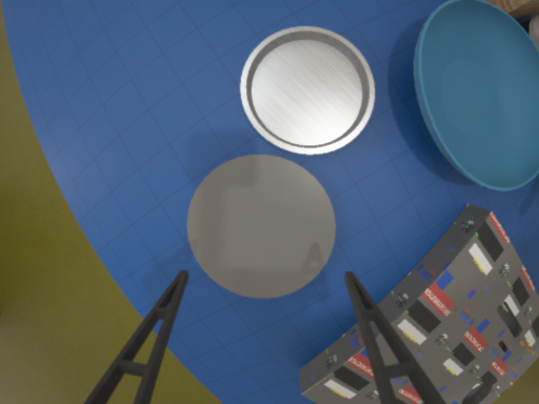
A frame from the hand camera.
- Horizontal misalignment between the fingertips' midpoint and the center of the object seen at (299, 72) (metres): 0.094
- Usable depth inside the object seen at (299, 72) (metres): 0.009
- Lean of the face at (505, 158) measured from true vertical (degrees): 53
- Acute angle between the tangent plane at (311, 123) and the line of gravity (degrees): 90
